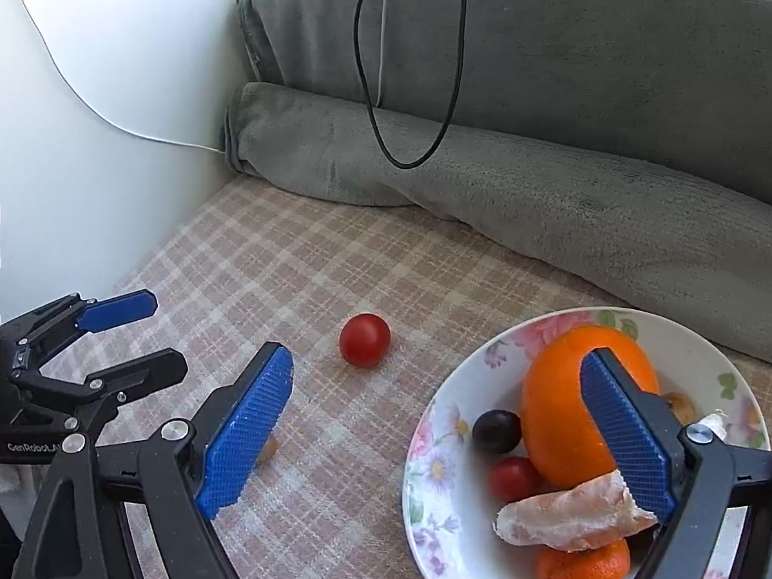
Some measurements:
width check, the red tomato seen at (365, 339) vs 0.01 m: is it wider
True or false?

True.

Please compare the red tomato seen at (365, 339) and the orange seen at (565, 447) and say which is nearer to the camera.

The red tomato seen at (365, 339) and the orange seen at (565, 447) differ in depth, and the closer of them is the orange.

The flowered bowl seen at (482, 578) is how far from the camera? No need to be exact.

The flowered bowl seen at (482, 578) has a depth from the camera of 13 cm.

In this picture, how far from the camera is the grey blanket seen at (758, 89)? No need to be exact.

From the lens, the grey blanket seen at (758, 89) is about 15 cm away.

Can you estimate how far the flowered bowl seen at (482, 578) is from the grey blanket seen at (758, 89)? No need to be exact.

In the real scene, the grey blanket seen at (758, 89) and the flowered bowl seen at (482, 578) are separated by 28 cm, point to point.

